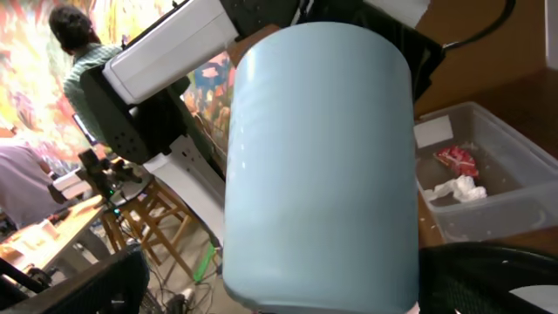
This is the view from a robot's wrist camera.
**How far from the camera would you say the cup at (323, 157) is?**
Approx. 7.9 centimetres.

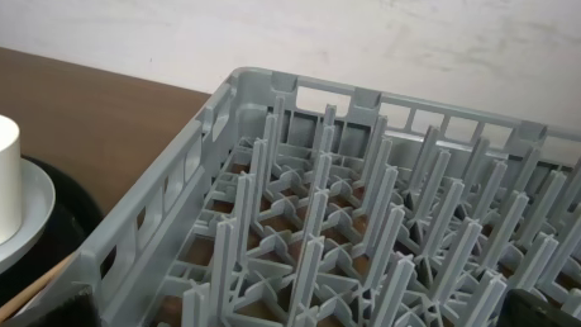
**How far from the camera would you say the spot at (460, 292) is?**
Approx. 33.5 centimetres.

